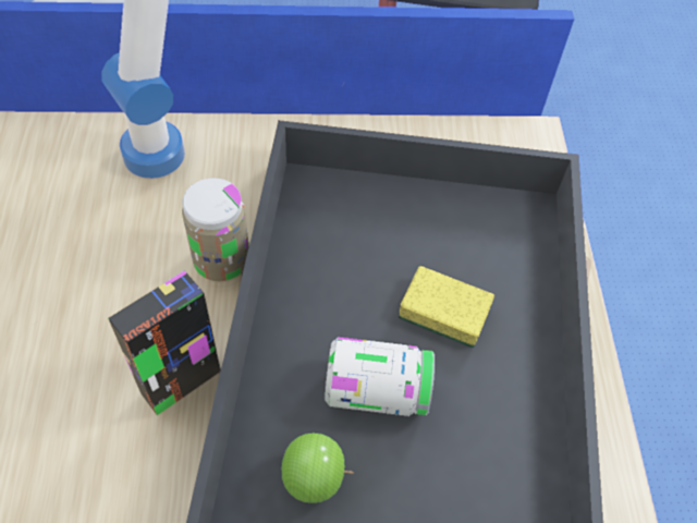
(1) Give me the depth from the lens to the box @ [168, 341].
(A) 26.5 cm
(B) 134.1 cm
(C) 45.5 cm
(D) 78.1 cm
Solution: D
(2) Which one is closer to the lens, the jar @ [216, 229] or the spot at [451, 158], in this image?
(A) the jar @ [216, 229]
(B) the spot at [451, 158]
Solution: A
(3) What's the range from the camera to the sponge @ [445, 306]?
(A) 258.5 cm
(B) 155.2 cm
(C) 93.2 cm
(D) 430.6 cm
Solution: C
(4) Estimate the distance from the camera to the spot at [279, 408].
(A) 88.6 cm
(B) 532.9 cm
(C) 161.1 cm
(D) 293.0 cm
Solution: A
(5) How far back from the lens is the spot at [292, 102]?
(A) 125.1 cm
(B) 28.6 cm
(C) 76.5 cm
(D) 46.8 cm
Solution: A
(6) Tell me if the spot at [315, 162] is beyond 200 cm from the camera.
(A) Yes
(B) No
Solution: B
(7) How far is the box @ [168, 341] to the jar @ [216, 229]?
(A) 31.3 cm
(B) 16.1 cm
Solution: B
